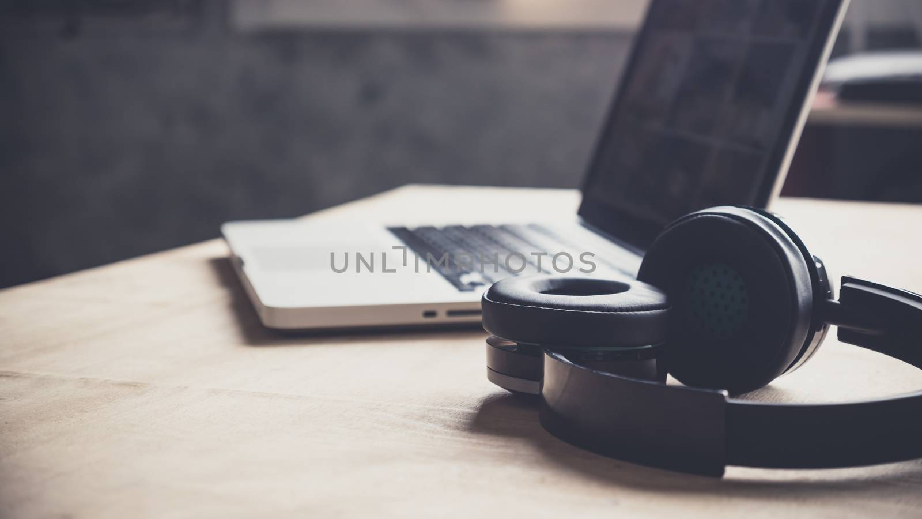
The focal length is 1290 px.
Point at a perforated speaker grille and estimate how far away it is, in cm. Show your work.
Pixel: (717, 300)
Edge pixels: (710, 264), (725, 336)
Apparent size = √((725 - 710)² + (336 - 264)²) = 74 px
Physical size ≈ 3.1 cm
Distance from the camera = focal length × physical size / apparent size = 1290 × 3.1 / 74 = 54.0 cm
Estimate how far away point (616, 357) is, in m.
0.52
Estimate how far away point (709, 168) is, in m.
0.77
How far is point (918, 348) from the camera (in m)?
0.53
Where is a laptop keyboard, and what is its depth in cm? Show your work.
Pixel: (488, 249)
Edge pixels: (387, 229), (633, 273)
Apparent size = √((633 - 387)² + (273 - 229)²) = 250 px
Physical size ≈ 15.7 cm
Distance from the camera = focal length × physical size / apparent size = 1290 × 15.7 / 250 = 81.0 cm
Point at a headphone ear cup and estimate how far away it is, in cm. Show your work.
Pixel: (576, 312)
Edge pixels: (482, 308), (667, 316)
Apparent size = √((667 - 482)² + (316 - 308)²) = 185 px
Physical size ≈ 7.5 cm
Distance from the camera = focal length × physical size / apparent size = 1290 × 7.5 / 185 = 52.3 cm
